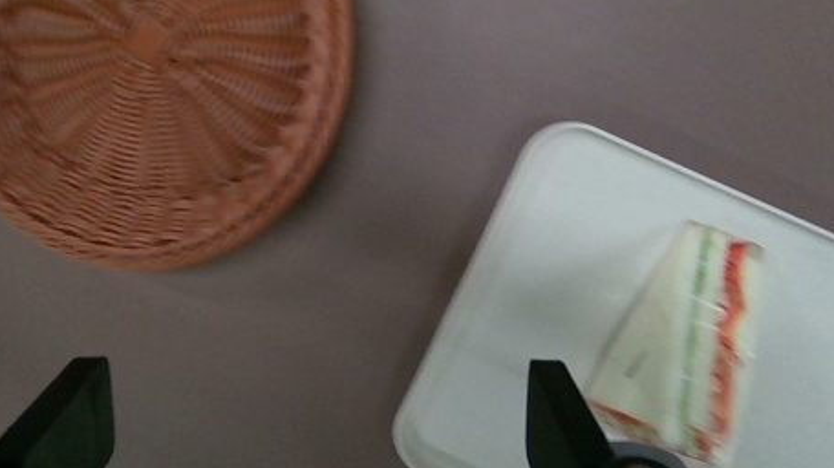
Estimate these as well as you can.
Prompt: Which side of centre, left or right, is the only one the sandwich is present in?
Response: Right

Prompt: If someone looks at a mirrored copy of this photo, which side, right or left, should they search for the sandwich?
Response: Left

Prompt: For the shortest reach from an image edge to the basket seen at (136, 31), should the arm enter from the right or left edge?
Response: Left

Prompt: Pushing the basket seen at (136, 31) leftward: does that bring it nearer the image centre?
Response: No

